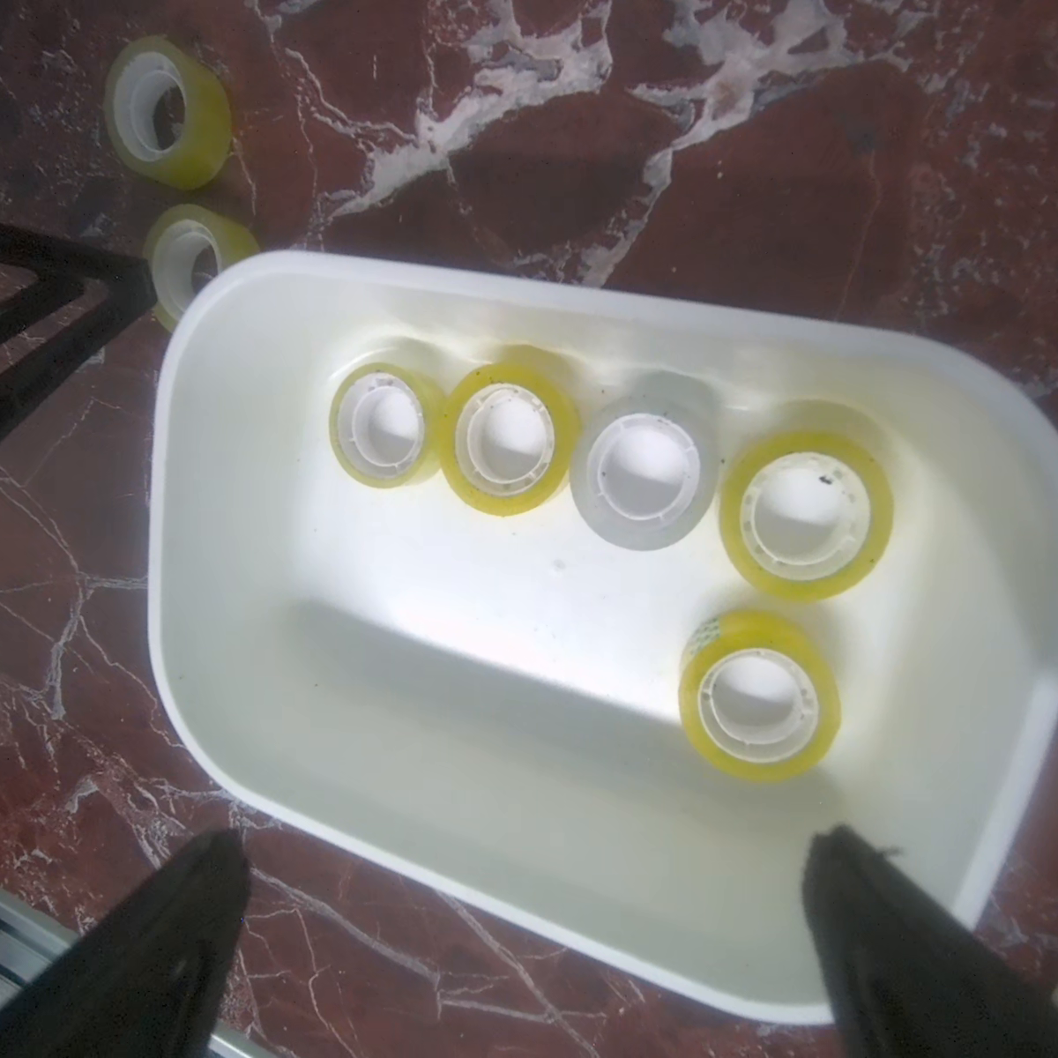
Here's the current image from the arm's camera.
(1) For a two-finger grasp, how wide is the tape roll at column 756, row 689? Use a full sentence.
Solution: The tape roll at column 756, row 689 measures 4.8 centimetres across.
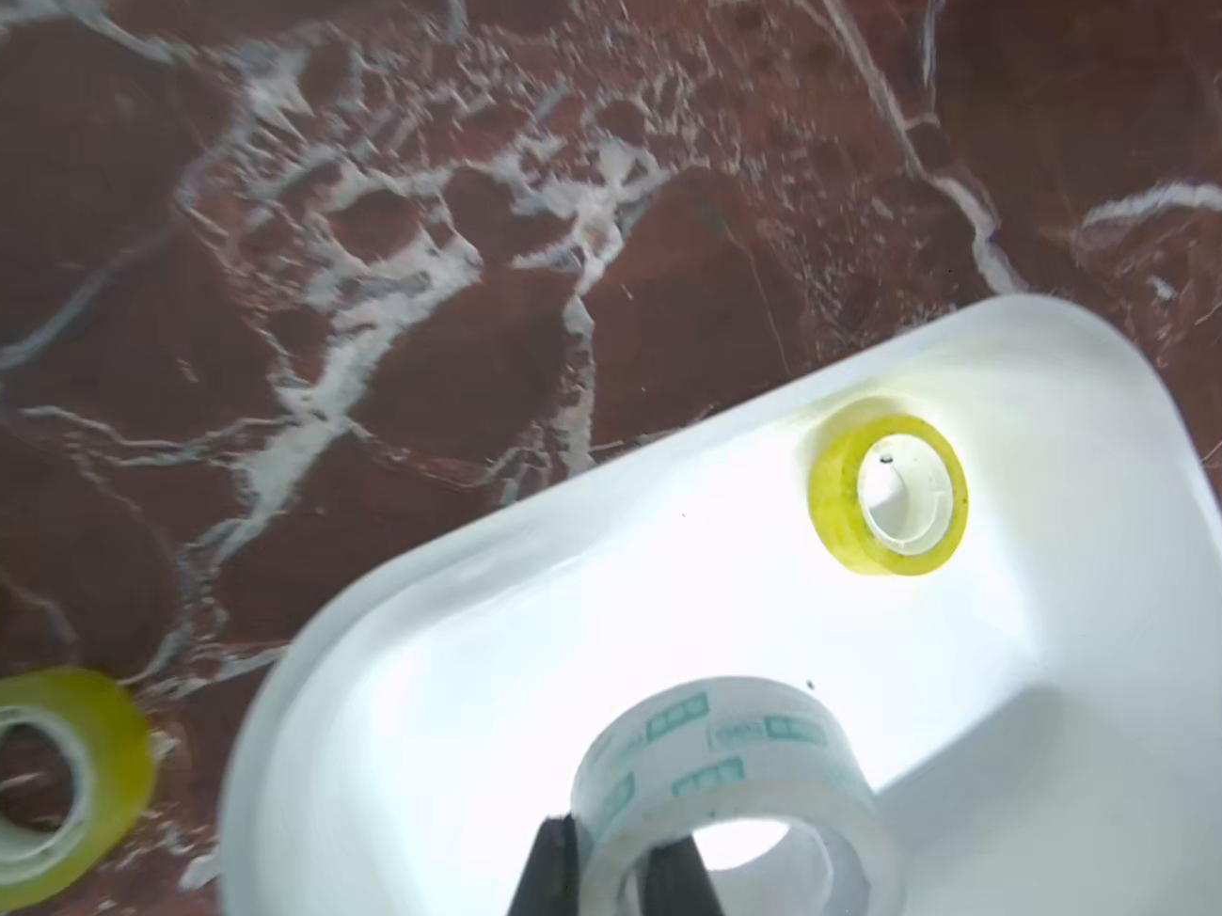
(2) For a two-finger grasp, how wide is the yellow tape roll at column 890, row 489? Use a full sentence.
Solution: The yellow tape roll at column 890, row 489 measures 5.2 centimetres across.
